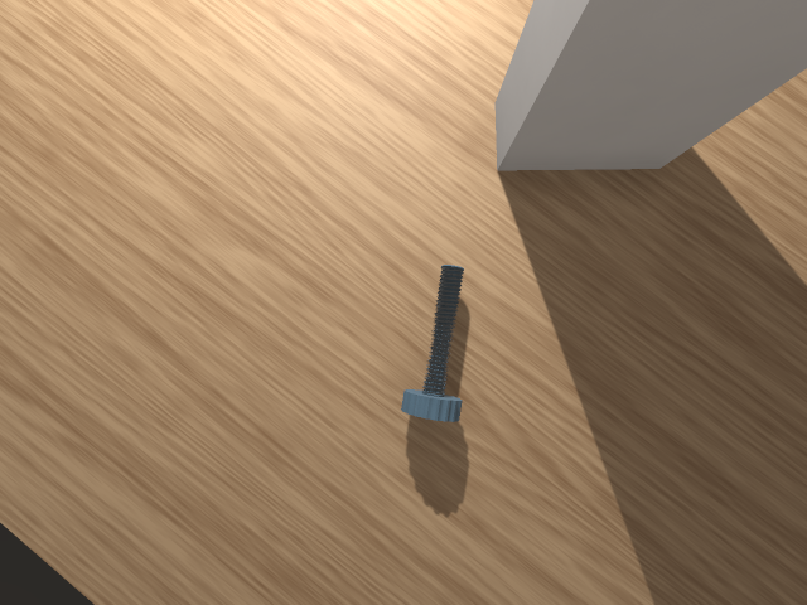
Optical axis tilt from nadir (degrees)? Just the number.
5
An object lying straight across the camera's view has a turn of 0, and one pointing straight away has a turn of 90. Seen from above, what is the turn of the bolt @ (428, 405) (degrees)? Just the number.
81
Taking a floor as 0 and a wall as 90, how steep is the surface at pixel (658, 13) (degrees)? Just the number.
90
